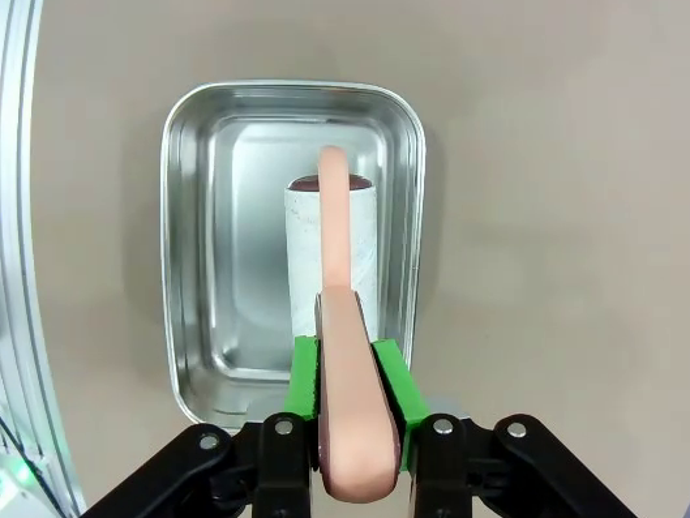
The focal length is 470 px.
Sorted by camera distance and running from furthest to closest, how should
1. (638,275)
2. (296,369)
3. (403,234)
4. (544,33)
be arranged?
(638,275) → (544,33) → (403,234) → (296,369)

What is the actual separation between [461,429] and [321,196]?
105 mm

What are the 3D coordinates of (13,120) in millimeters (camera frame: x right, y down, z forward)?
(-345, -141, 390)

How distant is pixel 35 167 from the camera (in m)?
0.26

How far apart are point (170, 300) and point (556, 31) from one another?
0.29 metres

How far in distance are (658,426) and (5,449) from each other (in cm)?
73.1

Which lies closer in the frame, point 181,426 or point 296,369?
point 296,369

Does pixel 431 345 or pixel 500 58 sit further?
pixel 431 345

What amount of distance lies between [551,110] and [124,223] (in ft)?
0.92

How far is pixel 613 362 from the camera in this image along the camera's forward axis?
31.5 centimetres

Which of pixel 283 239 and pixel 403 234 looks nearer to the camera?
pixel 403 234

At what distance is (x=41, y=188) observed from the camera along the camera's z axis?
10.50 inches

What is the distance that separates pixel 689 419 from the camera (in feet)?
1.10

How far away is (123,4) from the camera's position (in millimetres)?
246

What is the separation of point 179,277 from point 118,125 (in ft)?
0.36

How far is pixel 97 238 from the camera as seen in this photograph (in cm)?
27.6

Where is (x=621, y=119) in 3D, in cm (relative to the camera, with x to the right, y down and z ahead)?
(19.1, -9.6, 27.8)

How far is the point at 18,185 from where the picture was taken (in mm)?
405

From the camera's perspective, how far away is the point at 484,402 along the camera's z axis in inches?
12.35

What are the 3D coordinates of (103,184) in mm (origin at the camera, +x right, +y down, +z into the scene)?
(-153, -46, 269)

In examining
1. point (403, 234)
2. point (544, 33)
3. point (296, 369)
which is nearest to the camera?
point (296, 369)

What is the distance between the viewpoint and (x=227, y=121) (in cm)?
25.9

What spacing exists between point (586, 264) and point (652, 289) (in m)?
0.07
